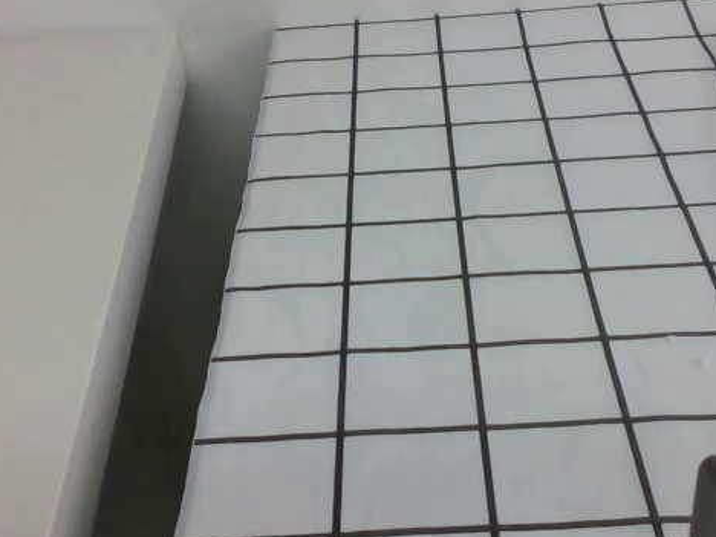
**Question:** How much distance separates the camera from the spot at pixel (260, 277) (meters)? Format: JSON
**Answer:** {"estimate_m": 0.413}

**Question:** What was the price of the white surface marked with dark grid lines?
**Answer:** The photo does not show what the gridded surface cost.

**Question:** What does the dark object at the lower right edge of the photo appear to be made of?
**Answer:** Possibly plastic or rubber

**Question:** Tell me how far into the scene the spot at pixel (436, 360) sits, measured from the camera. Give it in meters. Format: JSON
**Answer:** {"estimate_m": 0.363}

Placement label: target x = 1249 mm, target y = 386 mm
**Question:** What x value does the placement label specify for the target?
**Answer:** 1249 mm

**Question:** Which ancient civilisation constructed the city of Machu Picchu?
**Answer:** Machu Picchu was constructed by the Inca civilisation.

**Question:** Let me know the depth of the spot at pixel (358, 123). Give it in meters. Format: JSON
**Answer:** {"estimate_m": 0.511}

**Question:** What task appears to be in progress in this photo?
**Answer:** No particular task is evident, as the view shows mainly a white surface marked with a dark grid.

